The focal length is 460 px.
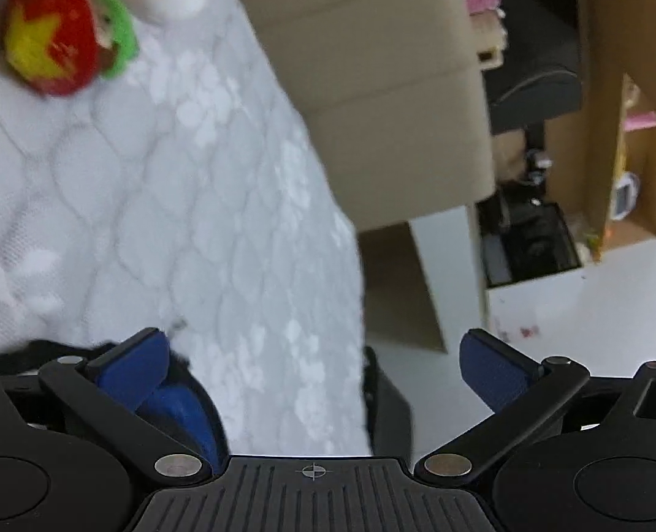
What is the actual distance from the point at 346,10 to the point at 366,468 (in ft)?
2.334

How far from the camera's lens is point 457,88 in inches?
30.05

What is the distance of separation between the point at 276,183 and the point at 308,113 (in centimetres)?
23.8

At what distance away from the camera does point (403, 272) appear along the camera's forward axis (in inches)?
82.00

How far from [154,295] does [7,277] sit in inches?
5.24

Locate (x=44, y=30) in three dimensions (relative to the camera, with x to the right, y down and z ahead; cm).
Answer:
(-15.0, -12.1, 18.4)

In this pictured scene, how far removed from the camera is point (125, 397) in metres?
0.108

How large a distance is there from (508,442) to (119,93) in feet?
1.131

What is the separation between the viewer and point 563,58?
3.966 feet

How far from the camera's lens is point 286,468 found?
0.213ft

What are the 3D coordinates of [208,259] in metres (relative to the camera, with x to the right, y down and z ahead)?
(-0.108, -0.005, 0.408)

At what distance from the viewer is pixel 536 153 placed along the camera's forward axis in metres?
1.599

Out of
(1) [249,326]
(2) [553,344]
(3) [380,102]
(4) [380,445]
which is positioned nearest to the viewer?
(1) [249,326]

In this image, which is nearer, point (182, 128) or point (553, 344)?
point (182, 128)

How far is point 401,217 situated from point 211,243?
66.1 cm

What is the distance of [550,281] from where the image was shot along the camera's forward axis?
5.335ft

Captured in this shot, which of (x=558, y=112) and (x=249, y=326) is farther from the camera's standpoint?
(x=558, y=112)

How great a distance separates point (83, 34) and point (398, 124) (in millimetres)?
686

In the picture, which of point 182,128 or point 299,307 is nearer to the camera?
point 182,128

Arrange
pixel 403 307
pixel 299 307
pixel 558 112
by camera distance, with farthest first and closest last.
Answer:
pixel 403 307, pixel 558 112, pixel 299 307

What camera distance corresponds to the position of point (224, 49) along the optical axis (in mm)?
511

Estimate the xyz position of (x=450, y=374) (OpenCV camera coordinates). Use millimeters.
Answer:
(474, 429, 1712)

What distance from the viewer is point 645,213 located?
1689mm
